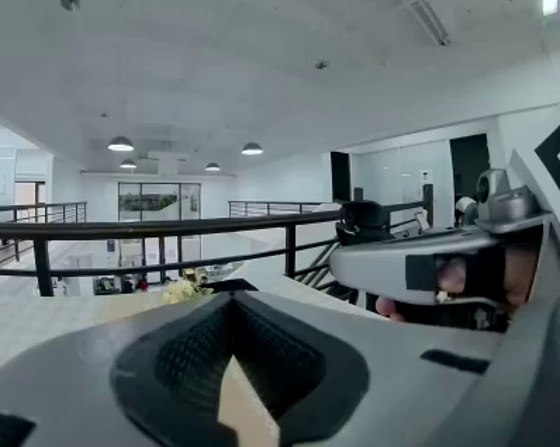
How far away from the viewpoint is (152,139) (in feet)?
16.062

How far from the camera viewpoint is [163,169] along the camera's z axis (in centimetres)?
580.1

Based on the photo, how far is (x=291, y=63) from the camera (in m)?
3.280

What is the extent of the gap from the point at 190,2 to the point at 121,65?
1672 mm

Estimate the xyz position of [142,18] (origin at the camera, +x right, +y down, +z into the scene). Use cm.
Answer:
(-169.4, -273.3, 164.3)

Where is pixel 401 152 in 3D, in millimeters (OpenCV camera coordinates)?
(3085, -1646, 4986)

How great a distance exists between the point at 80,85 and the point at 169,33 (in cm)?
204.0

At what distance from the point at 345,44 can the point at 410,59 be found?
1528 mm

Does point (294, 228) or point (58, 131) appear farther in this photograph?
point (58, 131)

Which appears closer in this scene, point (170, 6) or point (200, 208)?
point (170, 6)

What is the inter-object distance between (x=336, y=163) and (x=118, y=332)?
5.836m

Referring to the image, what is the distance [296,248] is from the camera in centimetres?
148.9

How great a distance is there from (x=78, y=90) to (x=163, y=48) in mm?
1988

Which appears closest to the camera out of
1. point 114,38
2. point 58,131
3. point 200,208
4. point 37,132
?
point 114,38

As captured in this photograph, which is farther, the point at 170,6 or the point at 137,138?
the point at 137,138

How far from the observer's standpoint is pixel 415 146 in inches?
188.19

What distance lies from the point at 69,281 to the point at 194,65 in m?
5.549

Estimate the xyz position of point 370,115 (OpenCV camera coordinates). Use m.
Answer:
(2.242, -2.438, 4.634)

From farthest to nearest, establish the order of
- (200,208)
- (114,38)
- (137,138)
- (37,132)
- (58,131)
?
(200,208) → (137,138) → (58,131) → (37,132) → (114,38)

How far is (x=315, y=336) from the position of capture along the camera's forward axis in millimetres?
77

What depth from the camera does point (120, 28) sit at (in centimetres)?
163.0

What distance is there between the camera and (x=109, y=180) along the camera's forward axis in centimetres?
515.8

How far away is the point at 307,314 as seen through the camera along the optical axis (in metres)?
0.094
